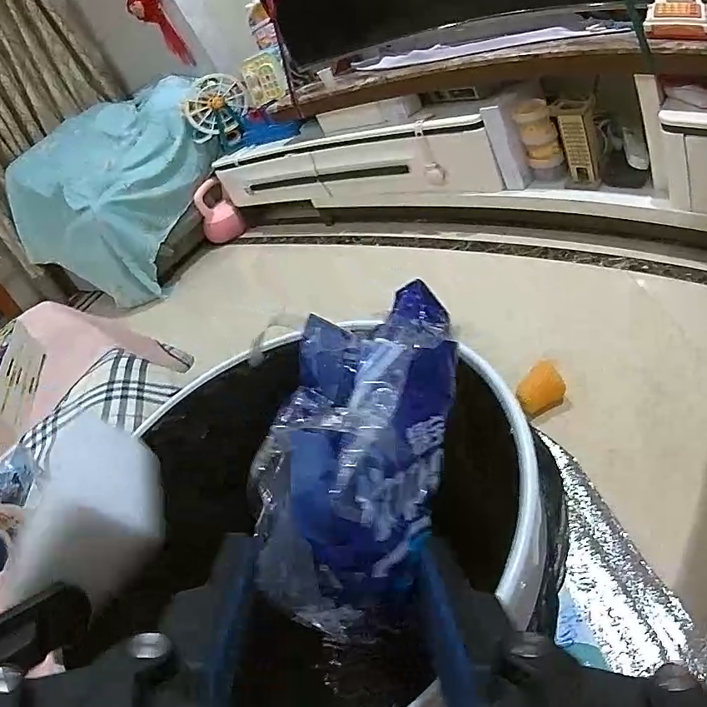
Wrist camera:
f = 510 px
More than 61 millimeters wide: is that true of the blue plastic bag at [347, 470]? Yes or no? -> no
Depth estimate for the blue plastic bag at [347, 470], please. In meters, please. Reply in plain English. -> In camera coordinates, the blue plastic bag at [347, 470] has a depth of 0.111 meters.
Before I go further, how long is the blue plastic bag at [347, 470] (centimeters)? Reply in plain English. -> The object referred to as the blue plastic bag at [347, 470] is roughly 8.2 centimeters long.
